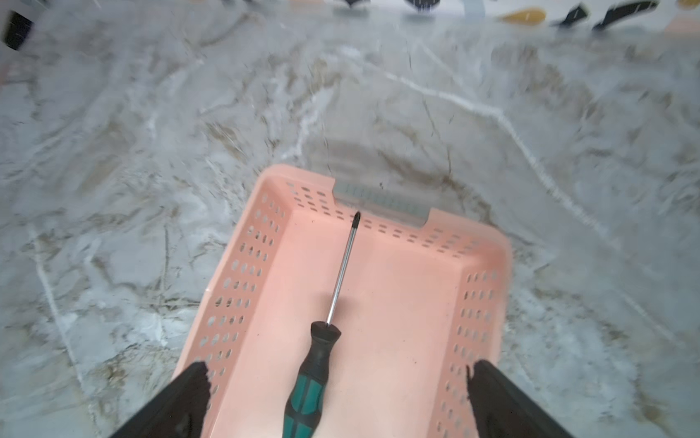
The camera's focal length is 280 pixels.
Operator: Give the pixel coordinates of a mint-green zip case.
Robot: I can't tell, because I don't see any mint-green zip case.
Operator: Measured from the camera, is the spot at pixel (65, 434) farther than the screwdriver? Answer yes or no.
Robot: Yes.
Operator: the spot at pixel (27, 379) or the spot at pixel (113, 21) nearer to camera
Robot: Pretty sure it's the spot at pixel (27, 379).
